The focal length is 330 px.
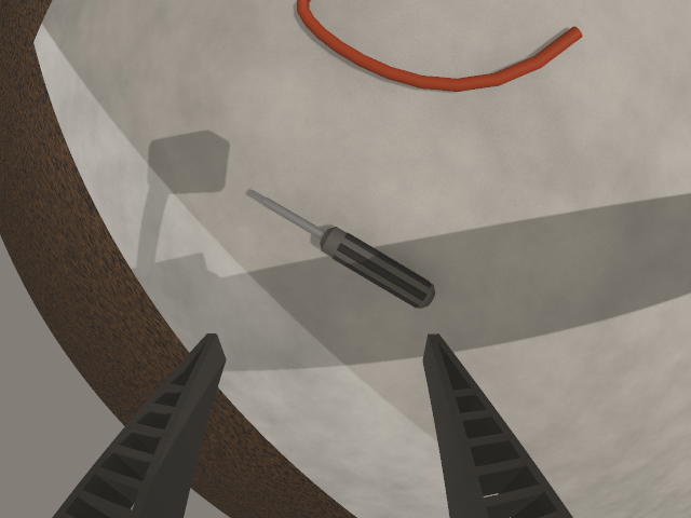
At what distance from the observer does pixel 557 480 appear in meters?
0.223

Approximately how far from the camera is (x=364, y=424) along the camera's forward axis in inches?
9.73

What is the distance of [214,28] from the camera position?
0.474 ft

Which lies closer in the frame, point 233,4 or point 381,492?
point 233,4

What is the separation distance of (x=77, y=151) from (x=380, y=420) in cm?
36.0

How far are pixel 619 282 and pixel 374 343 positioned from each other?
0.158 metres

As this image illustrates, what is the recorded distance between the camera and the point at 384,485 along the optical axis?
0.951ft

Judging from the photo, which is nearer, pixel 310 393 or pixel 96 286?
pixel 310 393

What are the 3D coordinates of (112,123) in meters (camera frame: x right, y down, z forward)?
(-0.181, -0.105, 0.193)

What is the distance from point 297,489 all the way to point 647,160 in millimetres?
2942

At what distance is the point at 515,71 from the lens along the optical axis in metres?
0.113

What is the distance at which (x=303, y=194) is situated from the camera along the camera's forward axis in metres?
0.175

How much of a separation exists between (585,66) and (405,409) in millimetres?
247

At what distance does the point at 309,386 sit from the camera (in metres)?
0.244

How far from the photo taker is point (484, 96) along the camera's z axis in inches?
5.01

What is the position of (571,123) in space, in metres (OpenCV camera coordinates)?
(0.106, -0.064, 0.118)

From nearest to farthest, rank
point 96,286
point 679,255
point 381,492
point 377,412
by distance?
point 679,255 → point 377,412 → point 381,492 → point 96,286

